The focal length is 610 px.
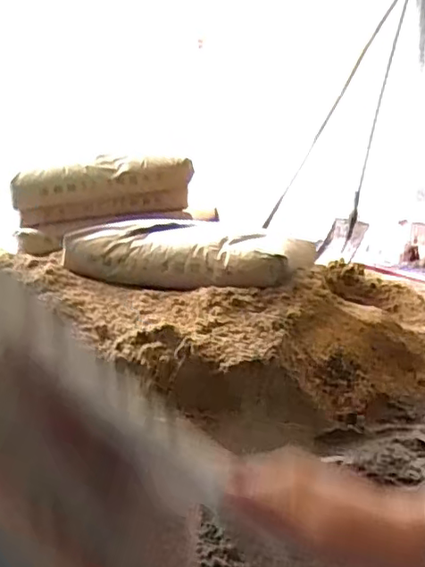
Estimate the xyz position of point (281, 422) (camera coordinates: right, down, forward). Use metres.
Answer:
(0.143, 0.289, 1.256)

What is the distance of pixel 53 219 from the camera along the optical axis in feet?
6.990

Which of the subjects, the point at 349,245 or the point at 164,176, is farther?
the point at 349,245

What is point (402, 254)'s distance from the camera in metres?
2.842

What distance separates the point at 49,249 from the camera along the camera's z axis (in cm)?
201.8

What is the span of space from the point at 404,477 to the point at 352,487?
0.829 meters

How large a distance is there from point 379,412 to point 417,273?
1496 mm

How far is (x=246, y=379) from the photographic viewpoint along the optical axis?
1.246 meters

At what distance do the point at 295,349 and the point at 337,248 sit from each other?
1.489m

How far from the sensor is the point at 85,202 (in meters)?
2.107

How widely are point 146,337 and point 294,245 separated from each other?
57.5 centimetres

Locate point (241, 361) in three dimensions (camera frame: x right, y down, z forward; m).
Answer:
(0.059, 0.159, 1.247)

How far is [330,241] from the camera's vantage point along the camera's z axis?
8.863ft

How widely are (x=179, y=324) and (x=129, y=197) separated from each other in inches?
33.86

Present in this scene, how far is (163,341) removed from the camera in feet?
4.355

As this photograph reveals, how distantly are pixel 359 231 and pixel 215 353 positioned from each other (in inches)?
61.30

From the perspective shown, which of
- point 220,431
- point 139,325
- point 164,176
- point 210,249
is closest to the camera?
point 220,431

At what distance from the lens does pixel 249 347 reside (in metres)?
1.287

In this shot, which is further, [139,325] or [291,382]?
[139,325]

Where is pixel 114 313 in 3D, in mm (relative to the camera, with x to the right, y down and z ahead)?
(-239, 75, 1496)

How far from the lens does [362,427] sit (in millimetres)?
1285

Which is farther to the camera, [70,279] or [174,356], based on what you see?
[70,279]

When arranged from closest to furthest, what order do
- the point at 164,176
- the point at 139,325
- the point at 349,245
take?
the point at 139,325 < the point at 164,176 < the point at 349,245
